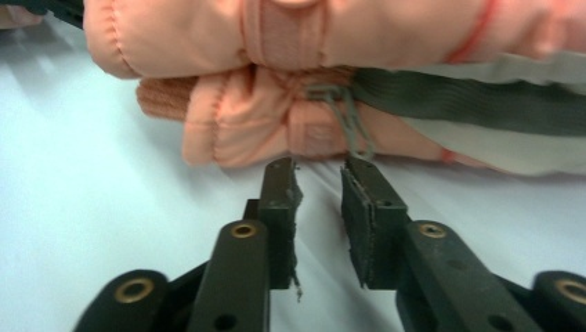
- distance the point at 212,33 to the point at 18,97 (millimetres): 153
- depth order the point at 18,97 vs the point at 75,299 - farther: point at 18,97
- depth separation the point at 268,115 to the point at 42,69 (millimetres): 65
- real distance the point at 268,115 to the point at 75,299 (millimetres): 103
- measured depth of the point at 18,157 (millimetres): 151
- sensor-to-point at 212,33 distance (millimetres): 98
